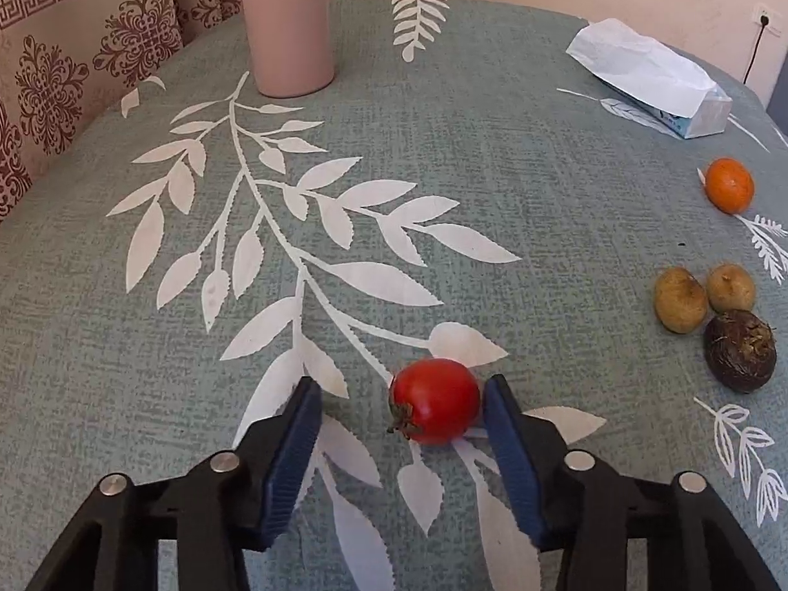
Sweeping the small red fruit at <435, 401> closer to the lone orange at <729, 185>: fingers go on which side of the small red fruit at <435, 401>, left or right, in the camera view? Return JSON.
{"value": "left"}
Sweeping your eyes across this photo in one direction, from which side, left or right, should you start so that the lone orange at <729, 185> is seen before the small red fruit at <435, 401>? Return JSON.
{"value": "right"}
